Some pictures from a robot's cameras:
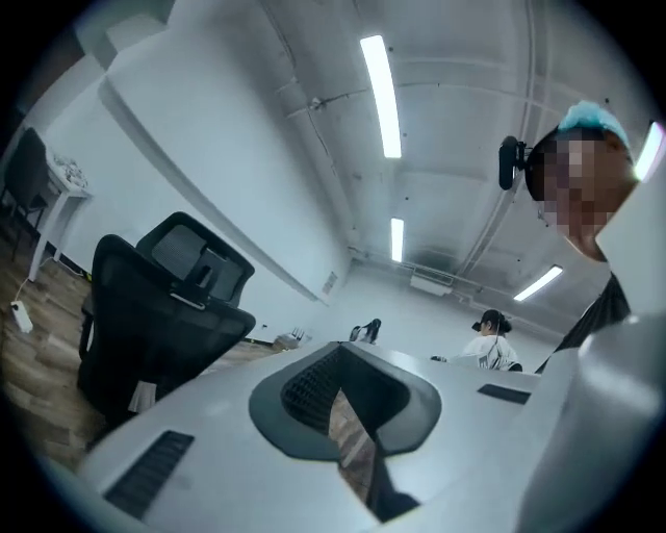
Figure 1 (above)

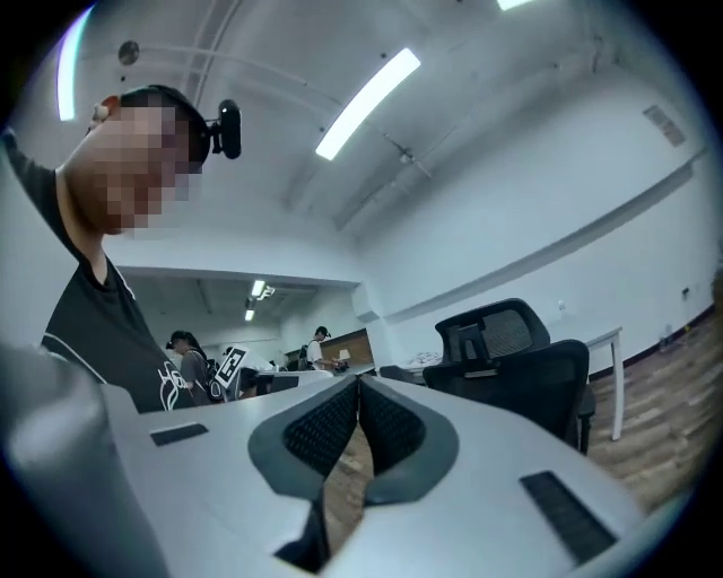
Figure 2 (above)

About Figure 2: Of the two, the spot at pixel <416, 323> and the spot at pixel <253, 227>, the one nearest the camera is the spot at pixel <253, 227>.
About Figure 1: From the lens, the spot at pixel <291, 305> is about 10.2 ft away.
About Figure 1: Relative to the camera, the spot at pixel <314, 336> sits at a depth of 12.6 ft.
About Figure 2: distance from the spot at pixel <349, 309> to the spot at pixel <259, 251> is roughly 6.9 ft
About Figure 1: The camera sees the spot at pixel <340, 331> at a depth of 12.2 ft.
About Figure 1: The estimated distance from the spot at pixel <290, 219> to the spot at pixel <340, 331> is 9.3 ft.
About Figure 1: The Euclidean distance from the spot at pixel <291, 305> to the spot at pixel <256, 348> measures 3.5 ft.
